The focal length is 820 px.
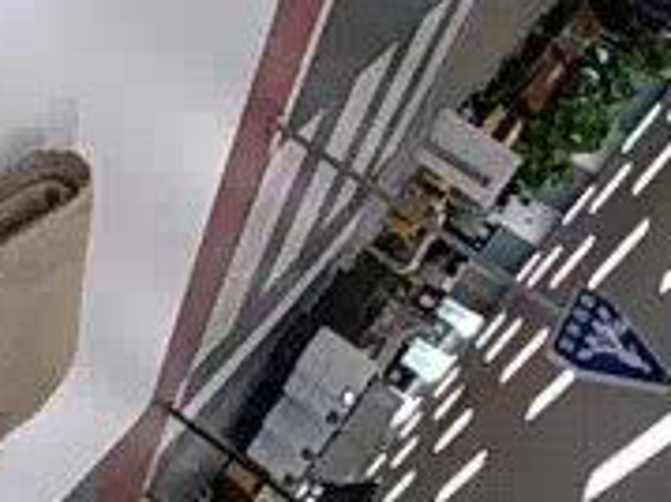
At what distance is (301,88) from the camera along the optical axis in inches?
149.65

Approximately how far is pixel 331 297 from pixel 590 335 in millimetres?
6076

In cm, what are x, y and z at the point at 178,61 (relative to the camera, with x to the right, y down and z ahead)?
(-10.3, -12.4, 51.5)

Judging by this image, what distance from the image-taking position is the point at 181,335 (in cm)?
463.3

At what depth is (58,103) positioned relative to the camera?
1.358ft

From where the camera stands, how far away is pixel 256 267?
5.32 metres

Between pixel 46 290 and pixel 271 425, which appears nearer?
pixel 46 290

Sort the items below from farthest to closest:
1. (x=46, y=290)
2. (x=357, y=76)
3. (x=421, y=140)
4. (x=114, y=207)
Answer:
(x=421, y=140) > (x=357, y=76) > (x=114, y=207) > (x=46, y=290)

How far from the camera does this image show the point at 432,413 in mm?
10073

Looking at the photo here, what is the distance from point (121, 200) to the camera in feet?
1.87

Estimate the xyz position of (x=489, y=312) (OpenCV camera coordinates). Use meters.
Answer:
(1.893, 0.763, 10.644)

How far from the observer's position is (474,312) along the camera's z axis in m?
10.65

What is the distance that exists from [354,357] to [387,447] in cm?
190.4

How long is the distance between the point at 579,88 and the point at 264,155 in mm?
7632

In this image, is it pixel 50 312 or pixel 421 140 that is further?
pixel 421 140

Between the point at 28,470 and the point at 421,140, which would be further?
the point at 421,140

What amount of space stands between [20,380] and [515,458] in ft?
24.84

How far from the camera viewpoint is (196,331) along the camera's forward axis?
4.91 m

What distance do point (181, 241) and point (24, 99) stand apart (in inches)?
14.72

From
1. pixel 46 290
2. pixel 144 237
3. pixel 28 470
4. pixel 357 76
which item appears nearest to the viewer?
pixel 46 290

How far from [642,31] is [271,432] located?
22.518 feet

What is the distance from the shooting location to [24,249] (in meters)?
0.41

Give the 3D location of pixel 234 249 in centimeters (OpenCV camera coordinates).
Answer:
(-57.0, -1.3, 449.6)
